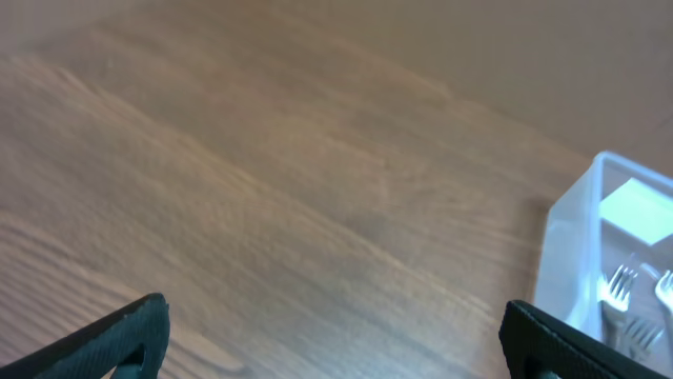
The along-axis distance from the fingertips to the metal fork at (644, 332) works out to 0.193 m.
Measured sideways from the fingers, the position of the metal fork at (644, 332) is 0.333 m to the right.
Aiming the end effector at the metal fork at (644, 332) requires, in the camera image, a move down.
